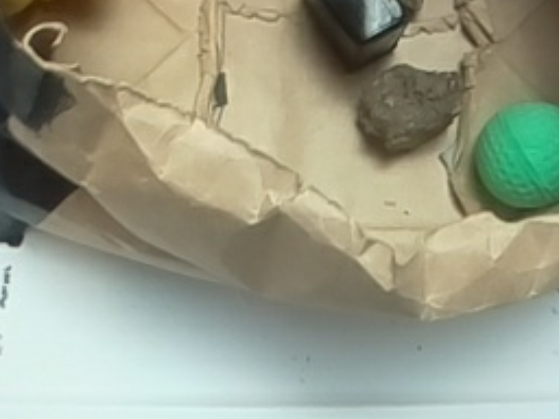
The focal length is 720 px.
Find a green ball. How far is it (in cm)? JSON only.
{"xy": [531, 153], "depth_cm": 25.6}
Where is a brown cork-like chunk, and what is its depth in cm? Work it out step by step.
Pixel: (413, 103)
Edge pixels: (357, 104), (454, 117)
Size in the image = sqrt((454 - 357)^2 + (117 - 104)^2) = 98 px
Actual size: about 3.7 cm
Depth = focal length * actual size / size in the image = 720 * 3.7 / 98 = 27.2 cm
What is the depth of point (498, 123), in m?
0.264
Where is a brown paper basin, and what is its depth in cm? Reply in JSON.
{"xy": [256, 195], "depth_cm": 17.2}
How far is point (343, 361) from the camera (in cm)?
28.1
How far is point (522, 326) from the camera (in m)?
0.281
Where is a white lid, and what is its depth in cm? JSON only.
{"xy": [300, 369], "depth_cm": 28.1}
